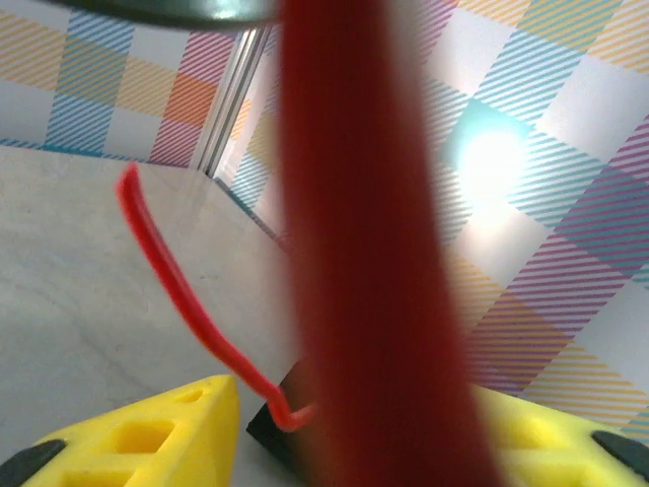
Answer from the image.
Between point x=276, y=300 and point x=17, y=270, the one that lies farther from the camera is point x=276, y=300.
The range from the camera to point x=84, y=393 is 308 mm.
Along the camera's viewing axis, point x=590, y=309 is 434 mm out.
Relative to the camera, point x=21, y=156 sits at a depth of 543 mm.
